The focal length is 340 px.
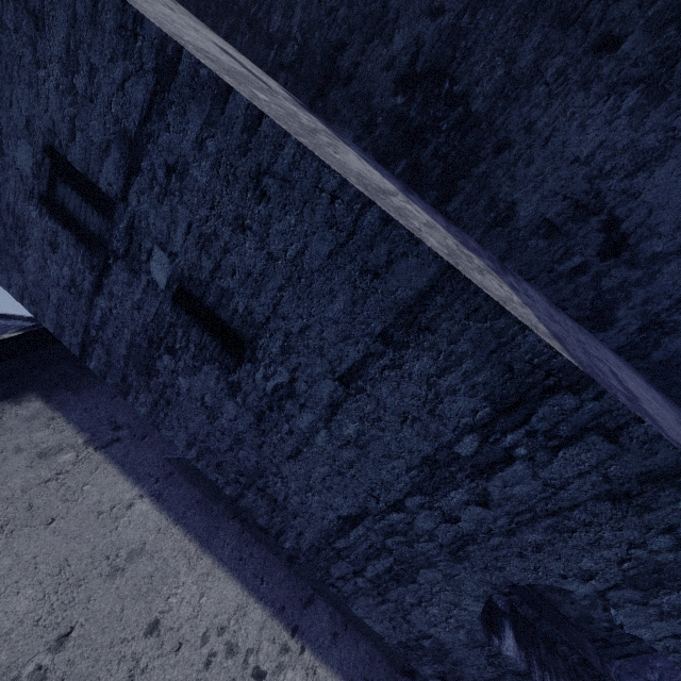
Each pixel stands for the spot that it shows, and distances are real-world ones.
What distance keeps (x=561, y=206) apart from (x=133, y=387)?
514 centimetres

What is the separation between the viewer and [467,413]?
7.95 ft

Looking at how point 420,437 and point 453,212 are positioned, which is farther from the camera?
point 453,212

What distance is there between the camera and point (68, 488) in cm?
370

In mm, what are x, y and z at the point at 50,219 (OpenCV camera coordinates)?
(-2803, -1167, 3291)

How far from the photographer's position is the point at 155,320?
3.25m

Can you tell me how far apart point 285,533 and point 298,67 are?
18.2ft

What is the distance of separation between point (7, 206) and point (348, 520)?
4627mm

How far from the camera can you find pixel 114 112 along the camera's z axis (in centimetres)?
261

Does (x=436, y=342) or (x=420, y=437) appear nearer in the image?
(x=436, y=342)

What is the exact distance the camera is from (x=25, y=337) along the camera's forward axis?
3994mm

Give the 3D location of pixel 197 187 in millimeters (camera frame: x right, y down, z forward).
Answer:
(-1084, -1157, 2580)

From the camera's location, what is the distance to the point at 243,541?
4344mm

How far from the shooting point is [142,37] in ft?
7.64

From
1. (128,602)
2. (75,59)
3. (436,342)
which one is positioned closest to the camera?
(436,342)

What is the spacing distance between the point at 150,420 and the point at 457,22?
541 cm

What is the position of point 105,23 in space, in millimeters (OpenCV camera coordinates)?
(-1646, -2221, 2389)

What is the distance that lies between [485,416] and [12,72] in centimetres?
468

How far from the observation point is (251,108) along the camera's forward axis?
7.30 feet

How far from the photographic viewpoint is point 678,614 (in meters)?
2.38

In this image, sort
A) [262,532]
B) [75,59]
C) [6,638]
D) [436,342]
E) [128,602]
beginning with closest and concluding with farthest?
[436,342] → [75,59] → [6,638] → [128,602] → [262,532]

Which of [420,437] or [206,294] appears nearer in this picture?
[420,437]

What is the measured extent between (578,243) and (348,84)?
3.28 m
